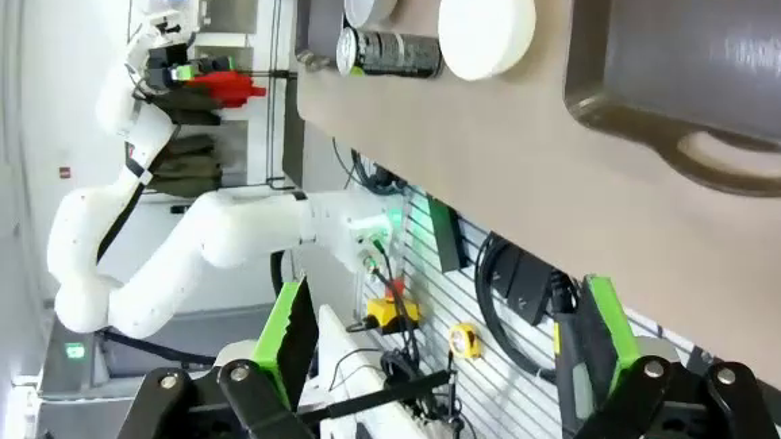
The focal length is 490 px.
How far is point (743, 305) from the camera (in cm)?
26.9
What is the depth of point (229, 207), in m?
0.83
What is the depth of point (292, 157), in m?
4.15
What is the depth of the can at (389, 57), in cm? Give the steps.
Real size ≈ 4.6 cm
Opposite edges: (389, 75), (390, 33)
Size in pixels = √((390 - 389)² + (75 - 33)²) = 42 px
Distance = focal length · real size / size in pixels = 490 · 4.6 / 42 = 53.7 cm
